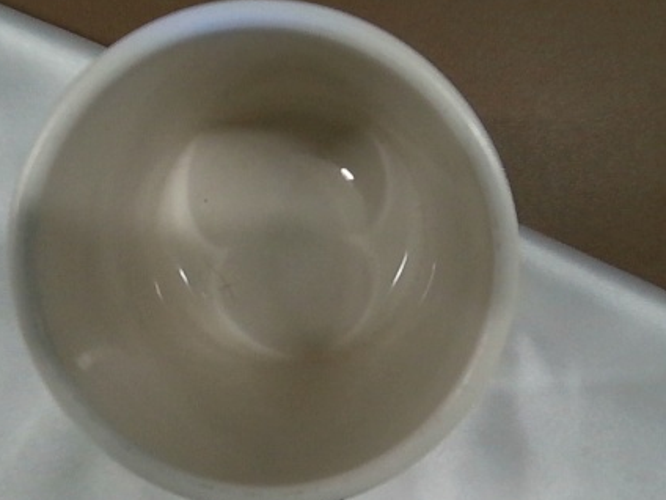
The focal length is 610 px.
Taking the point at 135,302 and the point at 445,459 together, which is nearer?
the point at 135,302

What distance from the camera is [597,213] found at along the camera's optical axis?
0.23 m

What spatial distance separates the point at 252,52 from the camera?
129mm

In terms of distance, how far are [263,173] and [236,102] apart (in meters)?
0.03

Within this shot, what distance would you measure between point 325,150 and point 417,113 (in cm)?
4.4

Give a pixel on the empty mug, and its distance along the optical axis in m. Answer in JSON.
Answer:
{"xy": [263, 246], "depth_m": 0.185}

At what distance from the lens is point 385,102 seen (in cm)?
14.5

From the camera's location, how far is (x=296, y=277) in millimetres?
187

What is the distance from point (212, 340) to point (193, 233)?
0.03 metres

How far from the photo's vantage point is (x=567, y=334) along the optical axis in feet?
0.76

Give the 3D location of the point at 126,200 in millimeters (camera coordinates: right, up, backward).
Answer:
(-53, 13, -156)

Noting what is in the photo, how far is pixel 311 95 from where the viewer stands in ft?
0.51

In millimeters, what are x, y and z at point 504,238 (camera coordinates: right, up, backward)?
(36, 2, -128)

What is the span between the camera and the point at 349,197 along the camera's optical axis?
0.18m

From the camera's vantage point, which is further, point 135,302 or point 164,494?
point 164,494

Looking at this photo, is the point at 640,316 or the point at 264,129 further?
the point at 640,316

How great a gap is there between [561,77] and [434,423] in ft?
0.50

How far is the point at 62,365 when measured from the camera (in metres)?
0.12
